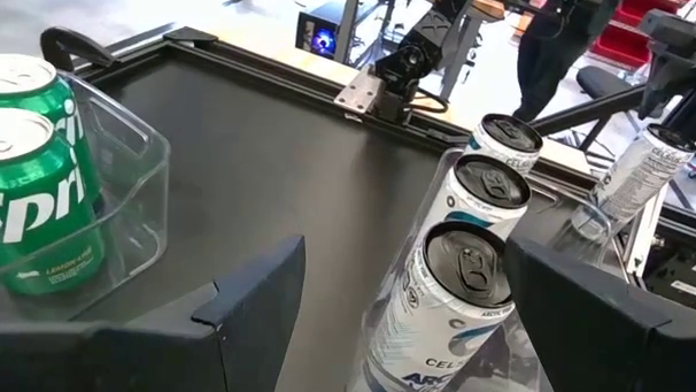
Q: In the camera's view, which way would the green can at [47, 212] need to slide to line up with the soda can at [484, 196]: right or left?
A: right
Q: If the soda can at [484, 196] tows the green can at [47, 212] behind it, which way is the pair heading in the image, right or left?
A: right
